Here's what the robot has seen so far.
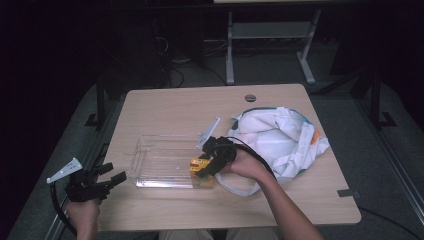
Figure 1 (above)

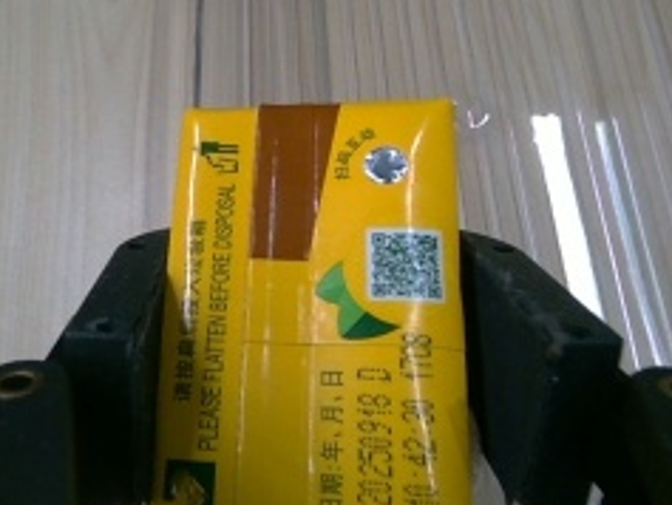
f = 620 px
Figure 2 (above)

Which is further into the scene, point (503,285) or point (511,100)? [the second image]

Point (511,100).

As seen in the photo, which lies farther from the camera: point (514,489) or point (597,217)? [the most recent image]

Point (597,217).

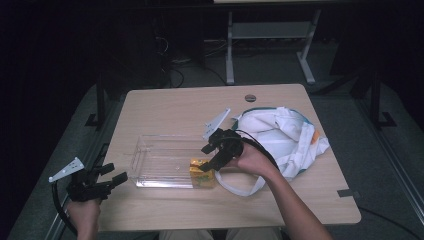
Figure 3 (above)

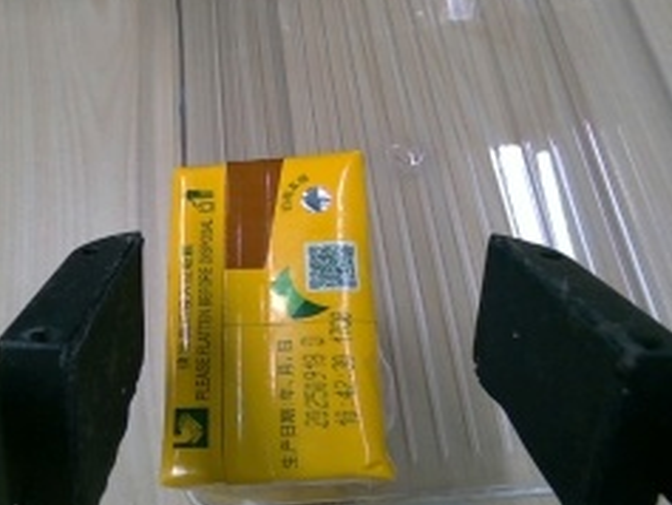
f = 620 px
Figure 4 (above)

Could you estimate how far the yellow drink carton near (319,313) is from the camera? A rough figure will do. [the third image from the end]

~7 centimetres.

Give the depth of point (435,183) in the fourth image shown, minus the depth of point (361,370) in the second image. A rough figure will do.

19 centimetres.

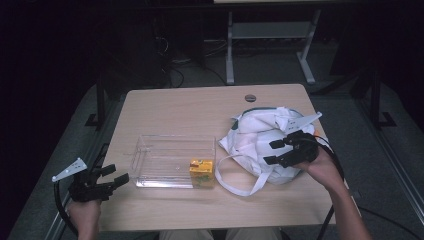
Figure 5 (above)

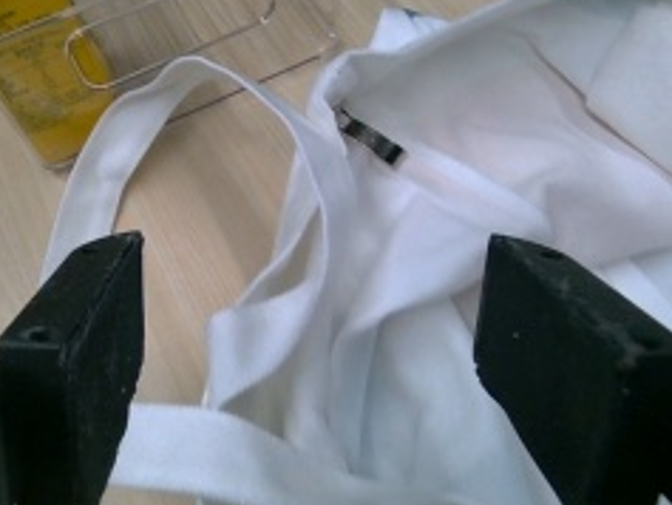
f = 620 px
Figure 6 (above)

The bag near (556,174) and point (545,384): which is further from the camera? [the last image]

The bag near (556,174).

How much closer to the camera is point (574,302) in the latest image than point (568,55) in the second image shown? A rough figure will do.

15 centimetres.

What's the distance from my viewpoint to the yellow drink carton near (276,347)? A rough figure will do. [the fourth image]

~11 centimetres.

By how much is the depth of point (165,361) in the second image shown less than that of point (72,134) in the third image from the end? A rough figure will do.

20 centimetres.

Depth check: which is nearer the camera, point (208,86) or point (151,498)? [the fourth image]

Point (151,498).

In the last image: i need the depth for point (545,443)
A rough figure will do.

~9 centimetres.

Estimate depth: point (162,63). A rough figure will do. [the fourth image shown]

~28 centimetres.

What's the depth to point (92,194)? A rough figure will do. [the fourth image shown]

~25 centimetres.

